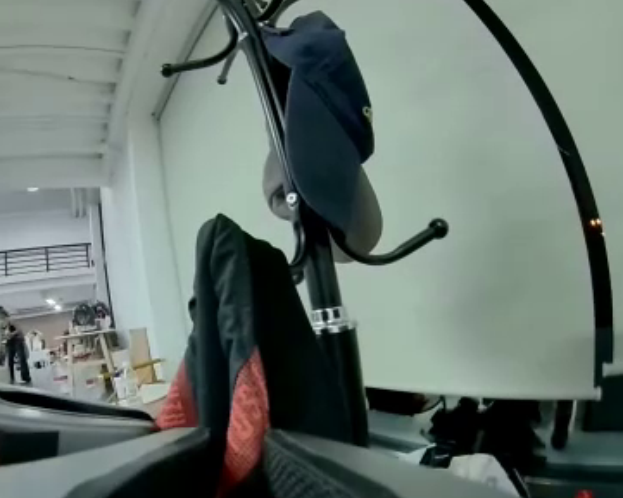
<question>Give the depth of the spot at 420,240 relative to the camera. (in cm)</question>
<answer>about 27.5 cm</answer>
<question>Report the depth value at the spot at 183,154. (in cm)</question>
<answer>about 140.6 cm</answer>
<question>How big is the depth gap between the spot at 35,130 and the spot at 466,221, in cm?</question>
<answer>about 91.6 cm</answer>
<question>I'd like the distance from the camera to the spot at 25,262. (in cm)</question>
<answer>about 338.5 cm</answer>
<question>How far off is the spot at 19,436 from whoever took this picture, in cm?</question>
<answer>about 4.1 cm</answer>
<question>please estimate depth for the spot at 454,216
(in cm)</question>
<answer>about 53.0 cm</answer>
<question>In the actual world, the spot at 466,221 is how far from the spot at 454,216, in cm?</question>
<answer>about 2.6 cm</answer>
